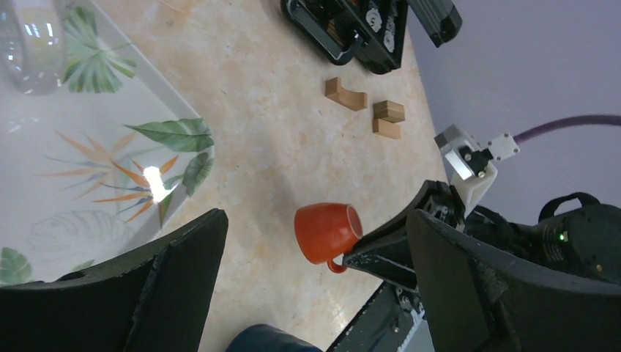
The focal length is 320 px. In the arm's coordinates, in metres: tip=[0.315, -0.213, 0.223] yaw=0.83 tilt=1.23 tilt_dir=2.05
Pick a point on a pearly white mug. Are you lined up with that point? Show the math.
Pearly white mug: at (33, 49)
Spot straight below the gripper: (161, 231)
Error right in the picture ≈ -0.109 m
Error up in the picture ≈ 0.082 m
Picture right, in the arm's axes = (cos(yaw), sin(yaw)) = (cos(0.83), sin(0.83)) = (0.675, 0.738)
Picture up, in the arm's axes = (-sin(yaw), cos(yaw)) = (-0.738, 0.675)
Move = error right × picture right + error up × picture up = -0.109 × (0.675, 0.738) + 0.082 × (-0.738, 0.675) = (-0.134, -0.025) m
Goal = tip + move = (0.315, -0.213) + (-0.134, -0.025) = (0.181, -0.238) m
Length of the move = √((-0.134)² + (-0.025)²) = 0.136 m
Lined up (within 0.02 m)? 0.136 ≥ 0.02, so no
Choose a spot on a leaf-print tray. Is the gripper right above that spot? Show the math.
Leaf-print tray: at (106, 142)
Spot straight below the gripper: (161, 231)
Error right in the picture ≈ -0.056 m
Error up in the picture ≈ 0.071 m
Picture right, in the arm's axes = (cos(yaw), sin(yaw)) = (cos(0.83), sin(0.83)) = (0.675, 0.738)
Picture up, in the arm's axes = (-sin(yaw), cos(yaw)) = (-0.738, 0.675)
Move = error right × picture right + error up × picture up = -0.056 × (0.675, 0.738) + 0.071 × (-0.738, 0.675) = (-0.090, 0.007) m
Goal = tip + move = (0.315, -0.213) + (-0.090, 0.007) = (0.225, -0.206) m
Length of the move = √((-0.090)² + 0.007²) = 0.090 m
Lined up (within 0.02 m)? 0.090 ≥ 0.02, so no
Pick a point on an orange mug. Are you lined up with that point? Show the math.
Orange mug: at (326, 221)
Spot straight below the gripper: (161, 231)
Error right in the picture ≈ 0.126 m
Error up in the picture ≈ 0.011 m
Picture right, in the arm's axes = (cos(yaw), sin(yaw)) = (cos(0.83), sin(0.83)) = (0.675, 0.738)
Picture up, in the arm's axes = (-sin(yaw), cos(yaw)) = (-0.738, 0.675)
Move = error right × picture right + error up × picture up = 0.126 × (0.675, 0.738) + 0.011 × (-0.738, 0.675) = (0.077, 0.100) m
Goal = tip + move = (0.315, -0.213) + (0.077, 0.100) = (0.392, -0.113) m
Length of the move = √(0.077² + 0.100²) = 0.126 m
Lined up (within 0.02 m)? 0.126 ≥ 0.02, so no
